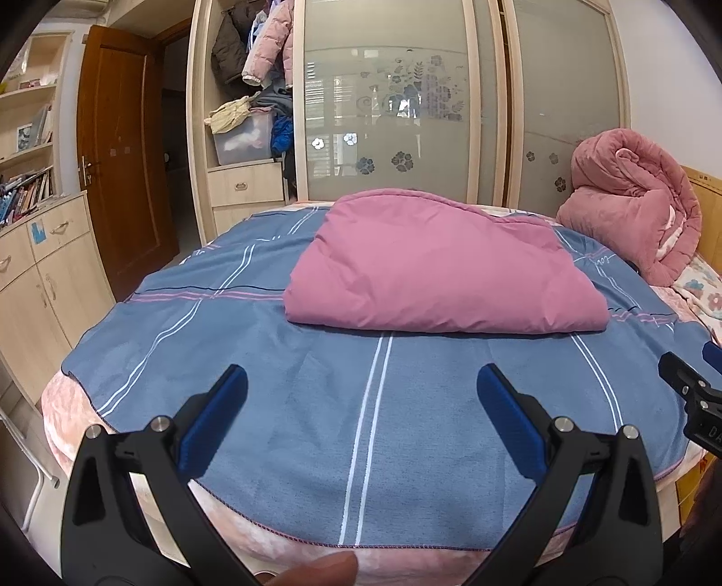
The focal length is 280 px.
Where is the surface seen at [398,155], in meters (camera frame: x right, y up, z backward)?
(0.159, 0.568, -1.101)

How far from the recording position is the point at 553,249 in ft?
1.580

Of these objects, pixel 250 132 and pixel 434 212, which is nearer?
pixel 434 212

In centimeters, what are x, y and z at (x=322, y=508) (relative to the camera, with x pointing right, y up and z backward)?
(-3.0, -17.1, -16.3)

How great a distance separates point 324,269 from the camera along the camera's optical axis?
1.287 feet

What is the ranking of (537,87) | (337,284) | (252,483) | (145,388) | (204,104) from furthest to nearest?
(204,104)
(537,87)
(337,284)
(145,388)
(252,483)

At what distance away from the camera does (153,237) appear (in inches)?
66.12

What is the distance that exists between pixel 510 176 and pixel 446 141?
35.1 cm

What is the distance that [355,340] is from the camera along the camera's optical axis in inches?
13.77

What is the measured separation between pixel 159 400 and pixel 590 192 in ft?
4.397

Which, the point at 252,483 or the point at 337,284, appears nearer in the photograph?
the point at 252,483

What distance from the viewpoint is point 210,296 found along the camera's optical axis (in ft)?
1.392

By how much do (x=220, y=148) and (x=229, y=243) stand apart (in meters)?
0.827

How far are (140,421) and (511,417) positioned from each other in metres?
0.320

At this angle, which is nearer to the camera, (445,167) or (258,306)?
(258,306)

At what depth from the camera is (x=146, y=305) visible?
0.408 m

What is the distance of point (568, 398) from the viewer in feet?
0.791

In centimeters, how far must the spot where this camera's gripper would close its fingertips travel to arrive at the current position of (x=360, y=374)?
17.7

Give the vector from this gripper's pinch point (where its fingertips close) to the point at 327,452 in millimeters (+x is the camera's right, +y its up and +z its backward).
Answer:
(-29, -109, -80)

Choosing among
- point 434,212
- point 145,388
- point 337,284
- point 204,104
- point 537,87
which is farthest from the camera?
point 204,104

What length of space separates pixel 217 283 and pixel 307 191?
0.834 m

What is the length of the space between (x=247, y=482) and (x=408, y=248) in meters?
0.359

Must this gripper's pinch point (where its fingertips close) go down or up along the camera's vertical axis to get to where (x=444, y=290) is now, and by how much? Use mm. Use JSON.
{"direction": "up", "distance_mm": 31}

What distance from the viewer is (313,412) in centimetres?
24.8

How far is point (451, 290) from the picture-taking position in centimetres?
35.0

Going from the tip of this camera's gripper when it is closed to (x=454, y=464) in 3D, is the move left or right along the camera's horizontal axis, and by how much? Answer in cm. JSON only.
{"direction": "right", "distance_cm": 8.1}

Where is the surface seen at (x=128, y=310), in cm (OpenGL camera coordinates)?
(-44.6, -4.5, -39.4)
